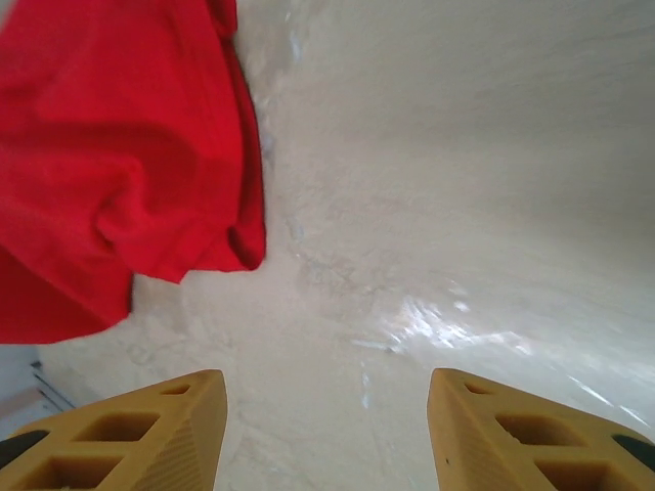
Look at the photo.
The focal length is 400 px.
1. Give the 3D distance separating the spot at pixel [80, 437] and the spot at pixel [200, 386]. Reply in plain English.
approx 2.2 centimeters
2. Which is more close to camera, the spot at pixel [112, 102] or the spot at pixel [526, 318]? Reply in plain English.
The spot at pixel [526, 318] is nearer the lens.
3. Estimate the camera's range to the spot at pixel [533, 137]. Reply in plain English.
It's 11.8 centimeters away.
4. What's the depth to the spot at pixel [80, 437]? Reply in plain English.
I'd say 6.4 centimeters.
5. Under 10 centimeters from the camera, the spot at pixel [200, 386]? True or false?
true
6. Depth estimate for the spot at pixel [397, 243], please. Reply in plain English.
I'd estimate 15.7 centimeters.
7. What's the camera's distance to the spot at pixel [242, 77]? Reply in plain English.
About 18.4 centimeters.
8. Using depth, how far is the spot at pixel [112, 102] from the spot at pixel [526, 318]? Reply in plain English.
Close to 21.1 centimeters.
